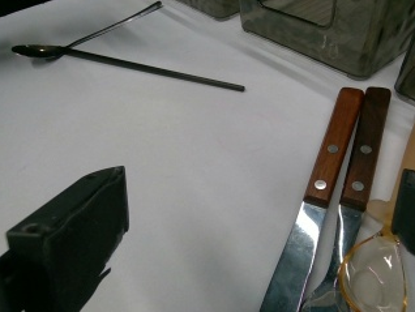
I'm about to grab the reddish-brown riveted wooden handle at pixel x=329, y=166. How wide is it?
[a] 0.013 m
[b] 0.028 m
a
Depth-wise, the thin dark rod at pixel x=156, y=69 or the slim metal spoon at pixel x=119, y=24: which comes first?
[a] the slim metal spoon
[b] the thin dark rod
b
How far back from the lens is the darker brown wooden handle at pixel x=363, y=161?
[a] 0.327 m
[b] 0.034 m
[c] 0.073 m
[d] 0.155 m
d
